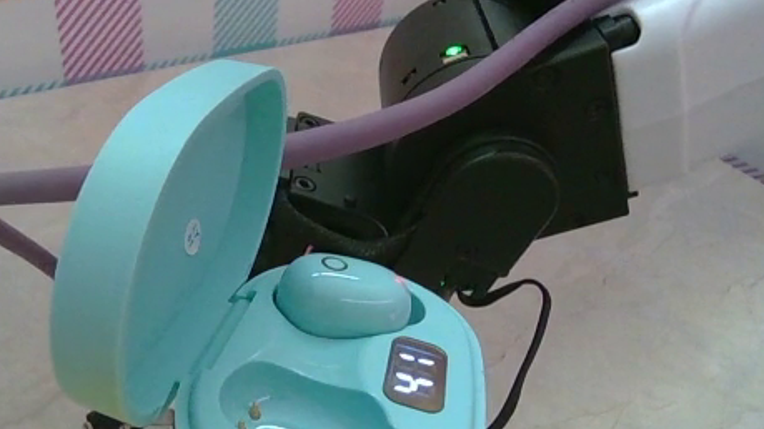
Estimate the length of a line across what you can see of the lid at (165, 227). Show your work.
Physical size ≈ 4.6 cm
Edge pixels: (106, 414), (219, 61)
Size in the image = √((219 - 106)² + (414 - 61)²) = 371 px
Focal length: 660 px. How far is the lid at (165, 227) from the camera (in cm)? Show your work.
Distance from the camera = focal length × physical size / size in the image = 660 × 4.6 / 371 = 8.2 cm
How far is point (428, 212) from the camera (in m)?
0.180
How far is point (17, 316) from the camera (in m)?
0.423
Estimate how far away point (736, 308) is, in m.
0.536
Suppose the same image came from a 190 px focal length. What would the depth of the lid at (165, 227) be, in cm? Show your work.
Distance from the camera = focal length × physical size / size in the image = 190 × 4.6 / 371 = 2.4 cm
